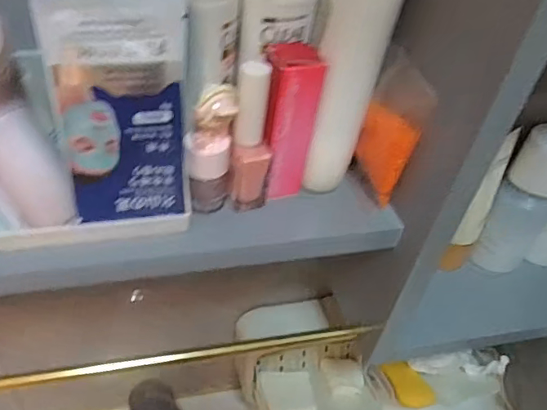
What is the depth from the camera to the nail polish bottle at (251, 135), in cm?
29.5
